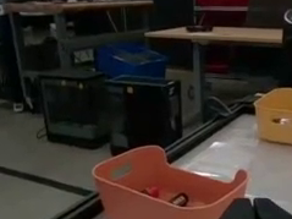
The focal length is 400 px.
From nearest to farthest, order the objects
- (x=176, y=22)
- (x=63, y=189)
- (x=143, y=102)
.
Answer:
(x=63, y=189) < (x=143, y=102) < (x=176, y=22)

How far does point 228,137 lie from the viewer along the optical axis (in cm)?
66.4

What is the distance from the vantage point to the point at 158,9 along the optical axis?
14.556ft

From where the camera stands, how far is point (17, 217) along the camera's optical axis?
2148 mm

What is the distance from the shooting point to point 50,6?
12.036 feet

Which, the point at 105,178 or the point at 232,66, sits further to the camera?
the point at 232,66

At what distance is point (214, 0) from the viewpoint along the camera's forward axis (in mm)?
3925

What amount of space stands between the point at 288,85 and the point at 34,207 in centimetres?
148.5

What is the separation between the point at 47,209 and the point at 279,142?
180.3 cm

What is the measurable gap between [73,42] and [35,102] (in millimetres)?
660

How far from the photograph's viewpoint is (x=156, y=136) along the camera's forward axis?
105.08 inches

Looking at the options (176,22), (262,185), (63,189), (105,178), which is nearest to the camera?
(105,178)

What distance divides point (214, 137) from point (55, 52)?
11.199 feet

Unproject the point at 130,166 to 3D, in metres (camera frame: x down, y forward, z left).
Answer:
(0.067, 0.468, 0.017)

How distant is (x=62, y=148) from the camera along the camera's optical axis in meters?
3.048

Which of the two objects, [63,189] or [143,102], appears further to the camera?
[143,102]

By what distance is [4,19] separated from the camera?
384.5 centimetres

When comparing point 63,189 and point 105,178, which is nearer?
point 105,178

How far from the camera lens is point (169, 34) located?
11.065 ft

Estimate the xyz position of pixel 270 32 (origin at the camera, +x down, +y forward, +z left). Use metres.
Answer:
(-0.636, 3.201, -1.023)

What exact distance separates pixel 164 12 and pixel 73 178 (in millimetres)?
2447

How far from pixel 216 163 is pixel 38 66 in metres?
3.584

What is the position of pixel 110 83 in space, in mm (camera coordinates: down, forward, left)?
(-171, 2837, 230)
